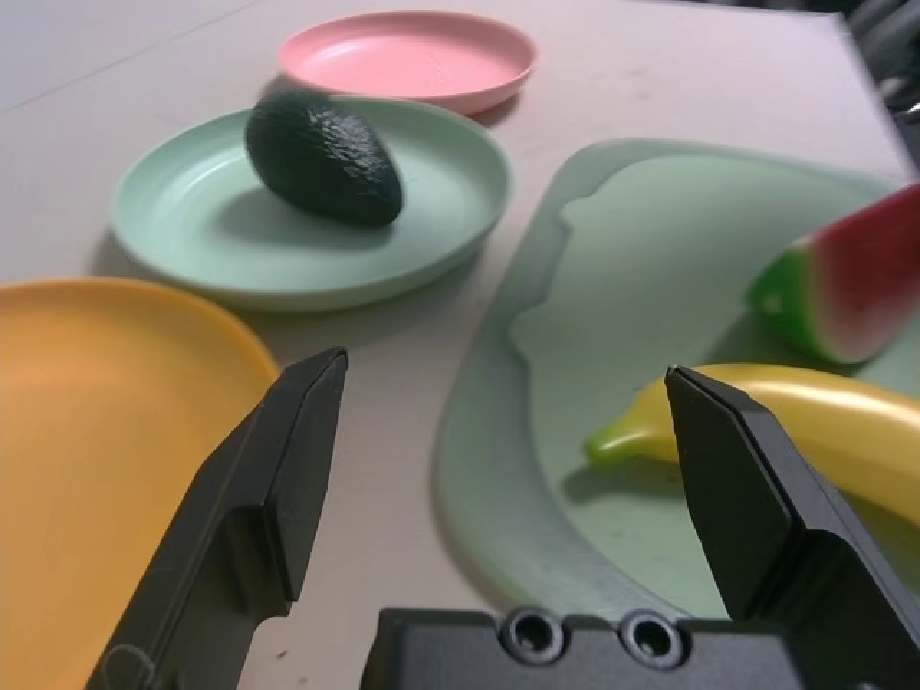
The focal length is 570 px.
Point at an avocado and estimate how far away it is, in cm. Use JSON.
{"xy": [318, 154], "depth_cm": 26.9}
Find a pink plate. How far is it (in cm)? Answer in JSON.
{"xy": [465, 63], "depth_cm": 45.8}
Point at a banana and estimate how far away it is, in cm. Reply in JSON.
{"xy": [854, 427], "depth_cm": 17.1}
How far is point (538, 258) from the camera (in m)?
0.281
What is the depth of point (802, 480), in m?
0.084
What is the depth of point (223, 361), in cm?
21.4
